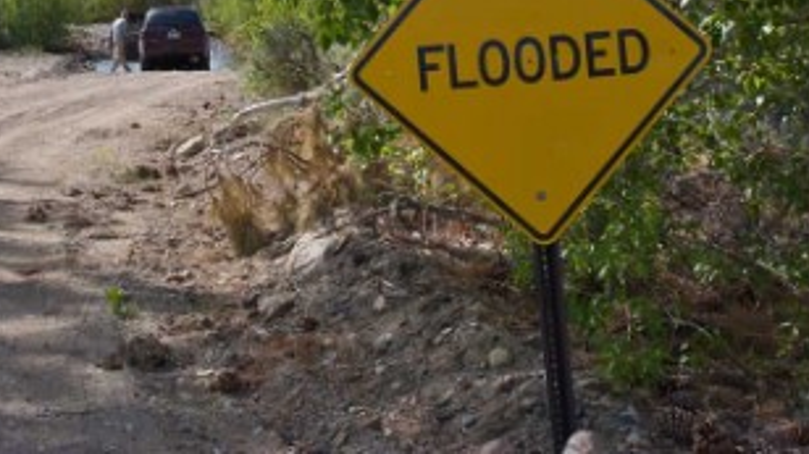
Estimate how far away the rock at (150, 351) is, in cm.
876.6
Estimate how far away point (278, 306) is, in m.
9.750
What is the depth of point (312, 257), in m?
10.391
